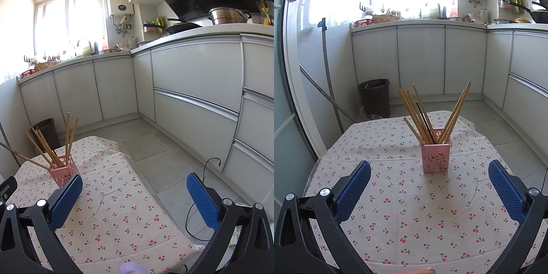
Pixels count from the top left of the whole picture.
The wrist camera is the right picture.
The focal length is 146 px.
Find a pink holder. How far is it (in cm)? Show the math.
Location: (435, 154)
Edges: (422, 158), (449, 155)
Size in the image = √((449 − 422)² + (158 − 155)²) = 27 px
Actual size ≈ 6.9 cm
Depth = focal length × actual size ÷ size in the image = 146 × 6.9 ÷ 27 = 37.3 cm
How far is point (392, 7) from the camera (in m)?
1.329
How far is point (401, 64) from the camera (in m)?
1.177
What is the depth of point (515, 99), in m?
0.911
